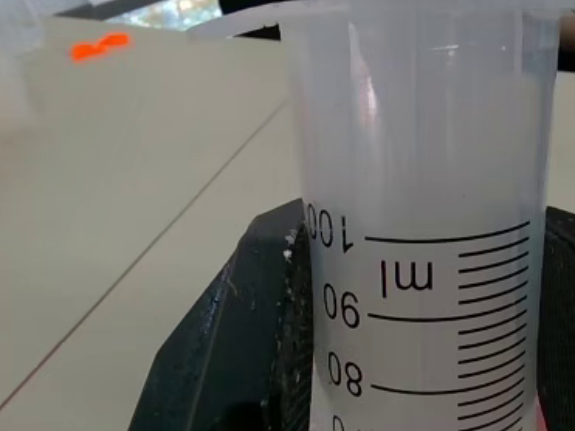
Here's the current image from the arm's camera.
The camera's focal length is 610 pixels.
From where the picture was taken, pixel (482, 394) is about 3.2 in away.
From where the picture was taken, pixel (154, 417) is about 2.5 in away.
In camera coordinates, pixel (270, 362) has a depth of 2.5 in.
Of pixel (154, 389) and pixel (96, 312), the one with the larger depth is pixel (96, 312).
Pixel (492, 90) sits 2.8 in from the camera.
